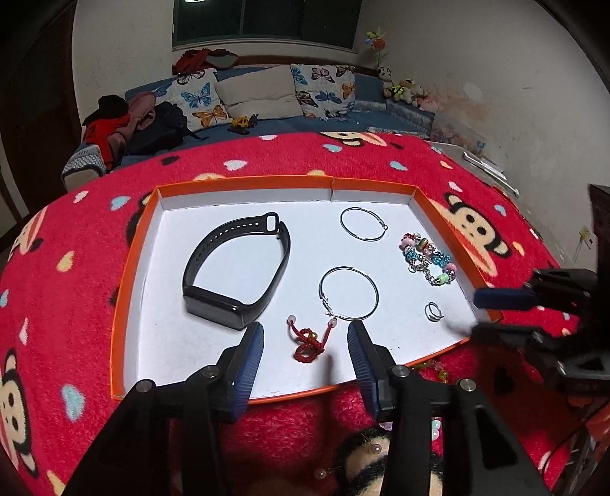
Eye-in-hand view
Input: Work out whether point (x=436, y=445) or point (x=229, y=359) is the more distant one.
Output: point (x=436, y=445)
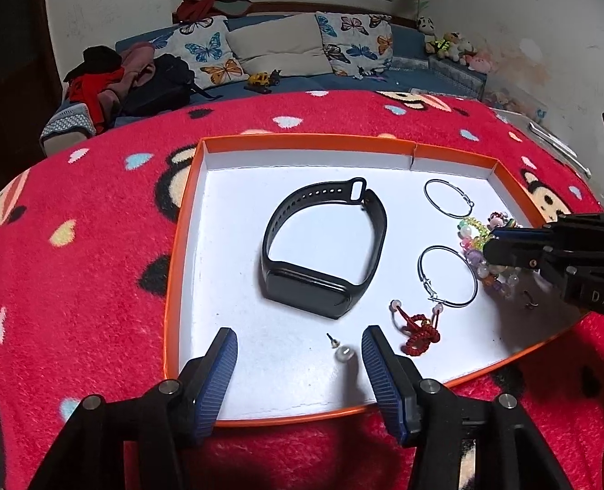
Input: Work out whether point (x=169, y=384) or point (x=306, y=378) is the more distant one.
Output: point (x=306, y=378)
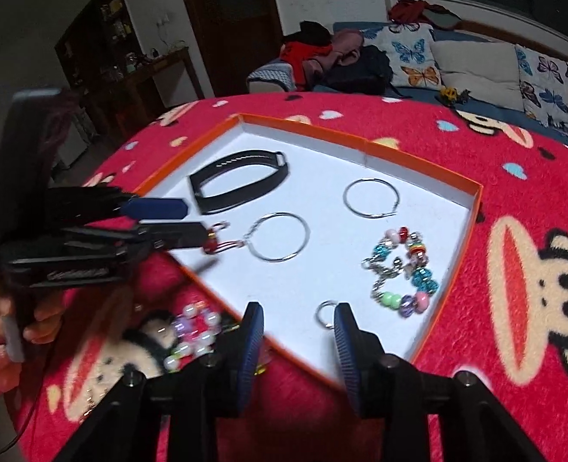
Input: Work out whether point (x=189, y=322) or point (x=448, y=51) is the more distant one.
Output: point (x=448, y=51)
